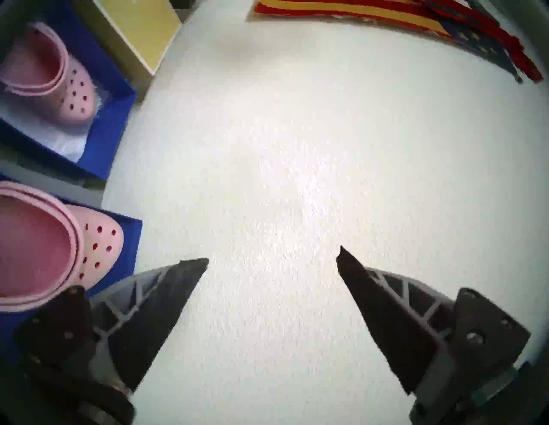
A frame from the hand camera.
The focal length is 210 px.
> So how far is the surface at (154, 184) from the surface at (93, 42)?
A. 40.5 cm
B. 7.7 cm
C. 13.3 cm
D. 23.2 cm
D.
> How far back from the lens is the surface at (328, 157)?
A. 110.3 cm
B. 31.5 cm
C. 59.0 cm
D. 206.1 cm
B.
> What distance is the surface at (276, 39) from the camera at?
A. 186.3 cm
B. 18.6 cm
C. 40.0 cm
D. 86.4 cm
C.
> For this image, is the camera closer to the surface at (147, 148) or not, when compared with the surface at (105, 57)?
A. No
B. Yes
A.
